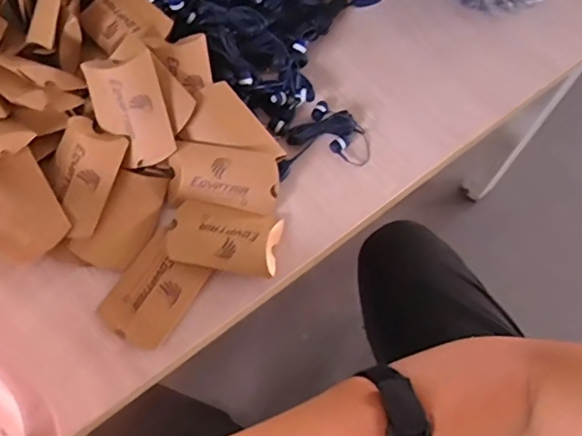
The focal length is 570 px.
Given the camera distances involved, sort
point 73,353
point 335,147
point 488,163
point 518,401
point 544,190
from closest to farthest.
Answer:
point 518,401
point 73,353
point 335,147
point 488,163
point 544,190

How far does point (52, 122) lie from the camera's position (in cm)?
46.4

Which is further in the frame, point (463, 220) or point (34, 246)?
point (463, 220)

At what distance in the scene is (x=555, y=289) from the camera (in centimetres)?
140.1

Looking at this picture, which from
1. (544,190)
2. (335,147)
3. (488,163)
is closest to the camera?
(335,147)

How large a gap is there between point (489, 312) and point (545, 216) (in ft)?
2.63

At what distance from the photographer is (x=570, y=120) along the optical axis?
1.21 m

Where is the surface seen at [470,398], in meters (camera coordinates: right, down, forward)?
(0.121, 0.122, 0.382)

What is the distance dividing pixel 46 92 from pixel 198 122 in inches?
4.60

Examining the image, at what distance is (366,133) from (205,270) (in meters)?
0.19

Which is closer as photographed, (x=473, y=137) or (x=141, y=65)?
(x=141, y=65)

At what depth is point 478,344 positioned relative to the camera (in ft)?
1.30

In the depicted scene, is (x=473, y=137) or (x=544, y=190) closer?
(x=473, y=137)

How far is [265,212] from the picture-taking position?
477mm

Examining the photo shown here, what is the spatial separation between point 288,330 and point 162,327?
2.557 feet

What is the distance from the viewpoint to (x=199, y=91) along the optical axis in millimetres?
467

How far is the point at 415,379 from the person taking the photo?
1.289 feet

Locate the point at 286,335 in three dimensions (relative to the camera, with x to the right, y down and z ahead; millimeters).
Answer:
(-8, 246, 1197)

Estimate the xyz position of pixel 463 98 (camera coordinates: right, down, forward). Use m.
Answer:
(0.163, -0.113, 0.535)

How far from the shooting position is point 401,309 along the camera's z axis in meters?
0.69

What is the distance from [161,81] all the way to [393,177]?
20.8 centimetres

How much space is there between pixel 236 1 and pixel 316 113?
121 mm

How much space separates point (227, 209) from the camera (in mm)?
474
